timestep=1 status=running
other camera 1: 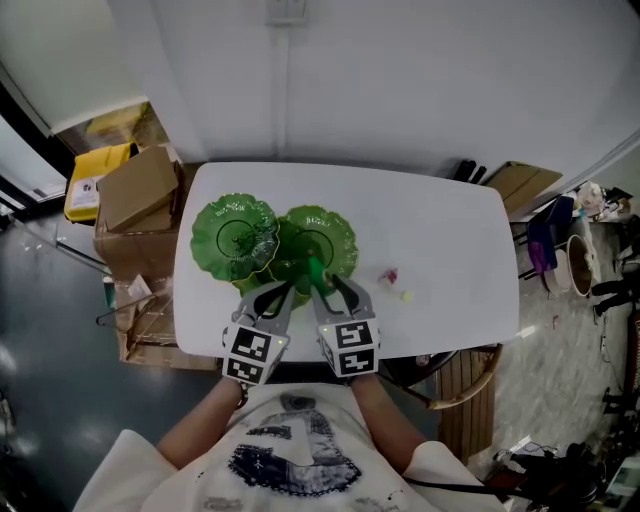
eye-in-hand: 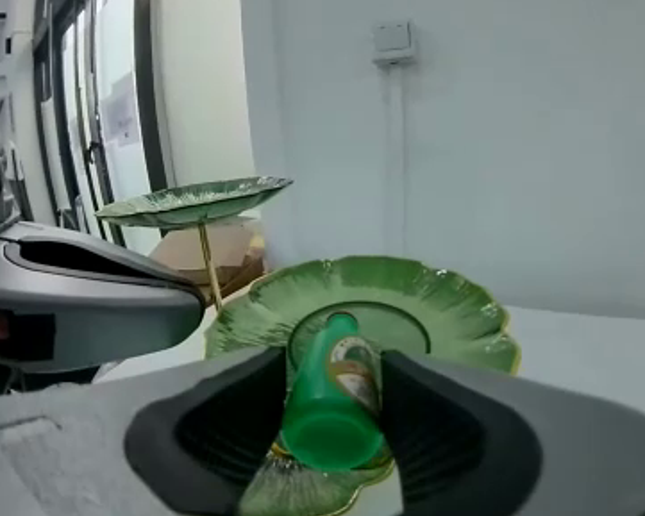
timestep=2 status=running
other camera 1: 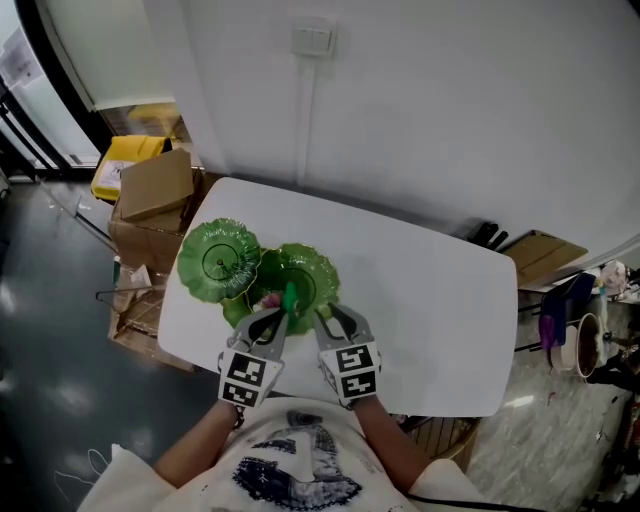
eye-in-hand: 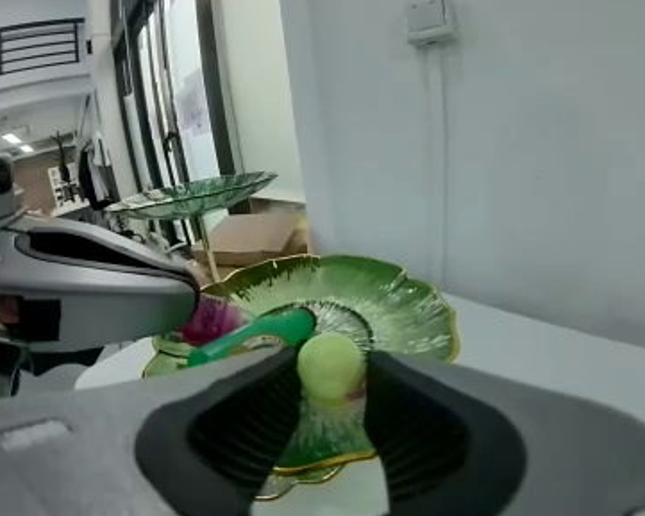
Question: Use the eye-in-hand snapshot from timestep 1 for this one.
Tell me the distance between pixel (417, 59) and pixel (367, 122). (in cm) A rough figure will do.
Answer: roughly 16 cm

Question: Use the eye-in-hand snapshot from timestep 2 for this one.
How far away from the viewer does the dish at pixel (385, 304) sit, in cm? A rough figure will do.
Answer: roughly 21 cm

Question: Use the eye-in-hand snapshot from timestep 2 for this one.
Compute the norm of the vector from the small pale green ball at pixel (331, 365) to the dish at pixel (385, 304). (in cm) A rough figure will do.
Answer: roughly 11 cm

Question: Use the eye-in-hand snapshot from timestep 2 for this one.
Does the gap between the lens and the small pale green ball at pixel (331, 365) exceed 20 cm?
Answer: no

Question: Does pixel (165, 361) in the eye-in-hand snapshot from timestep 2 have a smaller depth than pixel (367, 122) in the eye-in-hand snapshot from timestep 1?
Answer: yes

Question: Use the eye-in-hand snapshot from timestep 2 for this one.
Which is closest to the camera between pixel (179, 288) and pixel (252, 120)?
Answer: pixel (179, 288)

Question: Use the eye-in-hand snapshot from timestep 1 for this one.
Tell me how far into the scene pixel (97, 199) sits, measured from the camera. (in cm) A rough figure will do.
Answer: roughly 168 cm

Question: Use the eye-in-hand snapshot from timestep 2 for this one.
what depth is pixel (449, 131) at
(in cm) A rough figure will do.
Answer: roughly 43 cm

